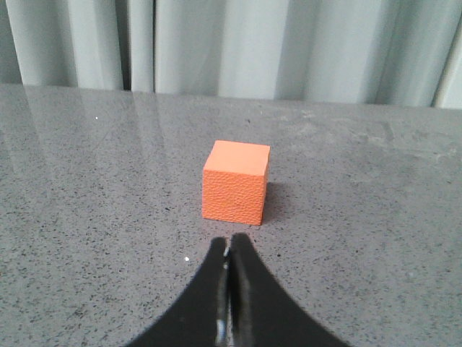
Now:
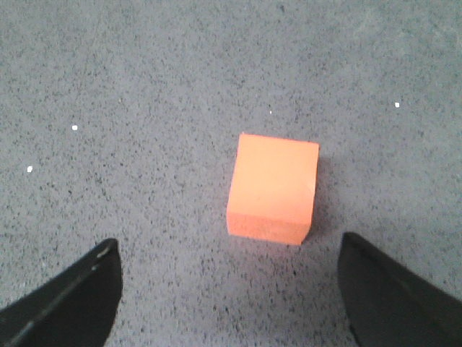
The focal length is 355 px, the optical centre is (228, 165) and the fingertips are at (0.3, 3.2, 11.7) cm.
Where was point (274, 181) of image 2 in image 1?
[238, 158]
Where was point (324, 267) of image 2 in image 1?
[279, 238]
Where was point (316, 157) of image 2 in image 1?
[268, 150]
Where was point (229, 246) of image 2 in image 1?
[202, 224]
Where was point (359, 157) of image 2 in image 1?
[305, 184]
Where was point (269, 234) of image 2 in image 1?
[235, 207]
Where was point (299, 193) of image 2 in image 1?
[256, 163]
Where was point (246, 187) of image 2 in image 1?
[218, 159]
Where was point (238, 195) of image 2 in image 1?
[212, 162]
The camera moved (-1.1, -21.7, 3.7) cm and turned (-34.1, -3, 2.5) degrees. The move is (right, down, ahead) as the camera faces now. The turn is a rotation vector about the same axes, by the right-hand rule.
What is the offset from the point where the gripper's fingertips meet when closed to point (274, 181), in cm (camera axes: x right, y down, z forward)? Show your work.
Same point in image 1: (238, 158)
Lens distortion: small
Without the rotation = (238, 158) rotated by (34.1, 3, -2.5) degrees = (256, -87)
Disparity in y = -87 - 181 = -268 px
Pixels from centre = -87 - 165 = -252 px
Depth = (focal length * move down - pixels from centre * move ahead) / disparity = (355 * (-21.7) - (-252) * 3.7) / (-268) = (-7703.5 - (-932.4)) / (-268) = -6771.1 / (-268) = 25.3 cm
Right of the camera = (x - centre x) * depth / focal length = (274 - 228) * 25.3 / 355 = 3.3 cm
Down from the camera = (y - centre y) * depth / focal length = (181 - 165) * 25.3 / 355 = 1.1 cm
From the fingertips = (right, down, depth) - fingertips = (3.3, 1.1, 25.3) - (0.3, 3.2, 11.7) = (3.0, -2.1, 13.6) cm
Would the fingertips close on that exact spot? no
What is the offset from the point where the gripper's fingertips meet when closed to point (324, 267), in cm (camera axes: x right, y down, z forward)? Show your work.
Same point in image 1: (279, 238)
Lens distortion: small
Without the rotation = (279, 238) rotated by (34.1, 3, -2.5) degrees = (301, 15)
Disparity in y = 15 - 267 = -252 px
Pixels from centre = 15 - 165 = -150 px
Depth = (focal length * move down - pixels from centre * move ahead) / disparity = (355 * (-21.7) - (-150) * 3.7) / (-252) = (-7703.5 - (-555)) / (-252) = -7148.5 / (-252) = 28.4 cm
Right of the camera = (x - centre x) * depth / focal length = (324 - 228) * 28.4 / 355 = 7.7 cm
Down from the camera = (y - centre y) * depth / focal length = (267 - 165) * 28.4 / 355 = 8.2 cm
From the fingertips = (right, down, depth) - fingertips = (7.7, 8.2, 28.4) - (0.3, 3.2, 11.7) = (7.4, 5.0, 16.7) cm
Would the fingertips close on that exact spot? no
